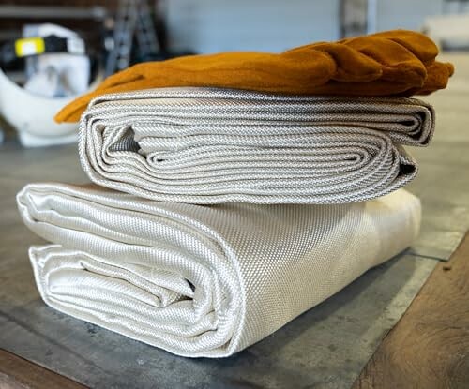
1. Give the depth of the white folded blanket at pixel [203, 260] relative to the camera. A rough figure will do.
Estimated at 64 cm.
2. Give the depth of the stack of folded fabric relative to the camera. A rough figure will do.
Estimated at 67 cm.
3. real length of the stack of folded fabric? A rough figure will do.
That's around 35 cm.
